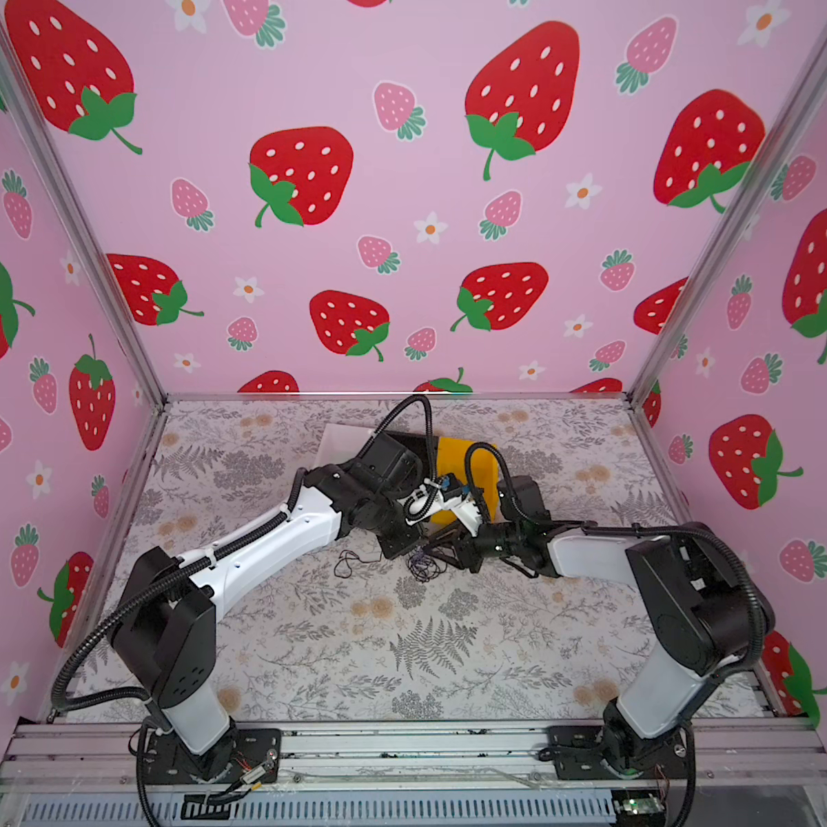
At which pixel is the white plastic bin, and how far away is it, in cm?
(338, 442), 109.4 cm
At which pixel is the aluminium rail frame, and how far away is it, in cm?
(44, 773), 73.9 cm
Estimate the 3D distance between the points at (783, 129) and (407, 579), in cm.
96.5
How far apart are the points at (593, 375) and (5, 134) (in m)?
1.233
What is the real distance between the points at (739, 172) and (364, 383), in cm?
81.9
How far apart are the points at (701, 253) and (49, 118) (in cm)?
118.4
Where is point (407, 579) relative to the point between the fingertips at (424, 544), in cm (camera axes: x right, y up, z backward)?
-2.9, -7.1, -3.0
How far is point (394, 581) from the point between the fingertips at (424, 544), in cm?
9.6
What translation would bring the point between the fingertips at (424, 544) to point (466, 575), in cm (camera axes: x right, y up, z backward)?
8.3, -6.5, -3.7
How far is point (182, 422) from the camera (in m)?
1.185
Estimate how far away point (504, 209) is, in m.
0.929
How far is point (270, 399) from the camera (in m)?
1.243
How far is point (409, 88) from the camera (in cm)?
78.6
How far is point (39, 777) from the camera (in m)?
0.738
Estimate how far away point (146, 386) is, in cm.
120.8
